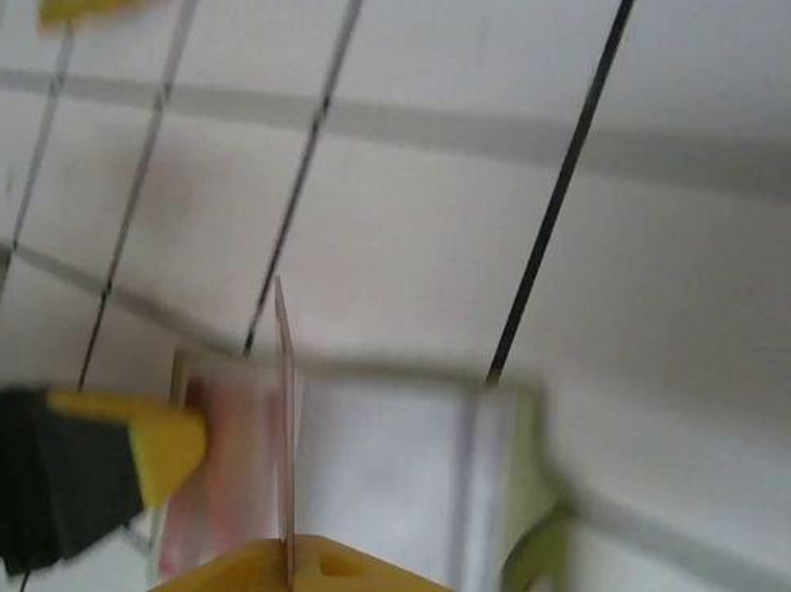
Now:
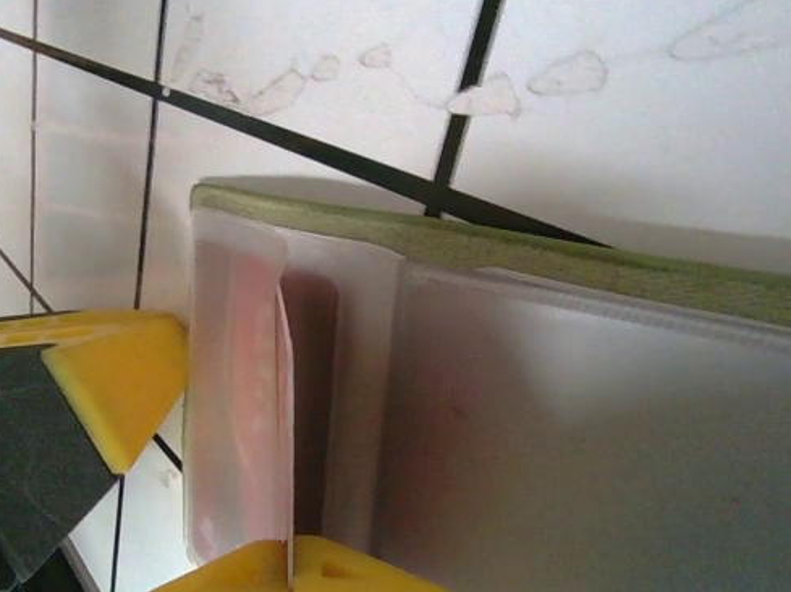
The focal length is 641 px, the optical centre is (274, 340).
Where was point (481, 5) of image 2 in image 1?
[259, 288]
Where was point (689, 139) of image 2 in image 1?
[316, 341]
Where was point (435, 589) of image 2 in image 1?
on the gripper
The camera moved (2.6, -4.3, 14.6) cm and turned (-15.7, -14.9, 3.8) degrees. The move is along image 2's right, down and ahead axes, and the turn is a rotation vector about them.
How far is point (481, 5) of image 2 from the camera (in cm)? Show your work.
In image 1: (259, 288)
Lens distortion: small
Without the rotation = (259, 288) rotated by (15.7, 14.9, -3.8) degrees = (424, 93)
Parallax in y = 93 - 5 = 88 px
Pixels from centre = 93 - 340 = -247 px
Depth = (focal length · move down - pixels from centre · move ahead) / parallax = (641 · (-4.3) - (-247) · 14.6) / 88 = (-2756.3 - (-3606.2)) / 88 = 849.9 / 88 = 9.7 cm
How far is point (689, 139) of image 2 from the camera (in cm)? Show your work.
In image 1: (316, 341)
Lens distortion: small
Without the rotation = (316, 341) rotated by (15.7, 14.9, -3.8) degrees = (490, 146)
Parallax in x = 490 - 689 = -199 px
Pixels from centre = 490 - 274 = 216 px
Depth = (focal length · move right - pixels from centre · move ahead) / parallax = (641 · 2.6 - 216 · 14.6) / (-199) = (1666.6 - 3153.6) / (-199) = -1487 / (-199) = 7.5 cm
